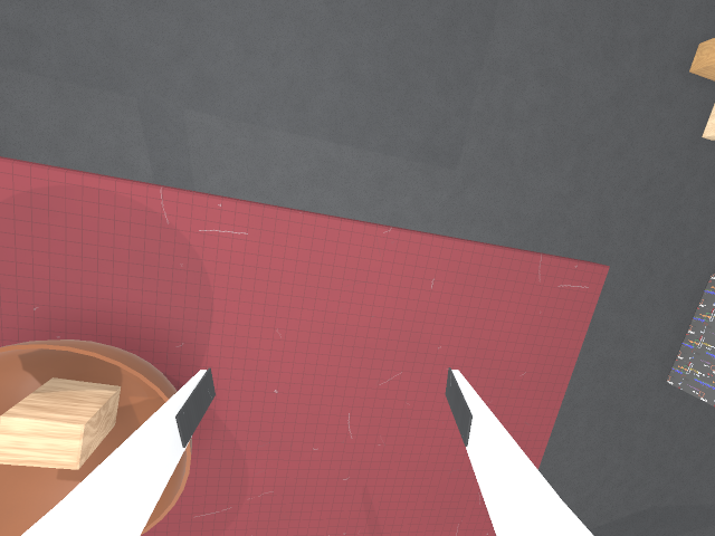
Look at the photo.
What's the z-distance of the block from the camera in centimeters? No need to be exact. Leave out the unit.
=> 22
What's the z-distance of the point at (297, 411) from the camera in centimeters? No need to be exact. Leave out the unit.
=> 31
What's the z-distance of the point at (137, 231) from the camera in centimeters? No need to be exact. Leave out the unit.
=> 25
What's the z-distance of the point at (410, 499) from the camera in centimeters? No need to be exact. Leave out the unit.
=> 36
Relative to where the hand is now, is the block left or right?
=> left
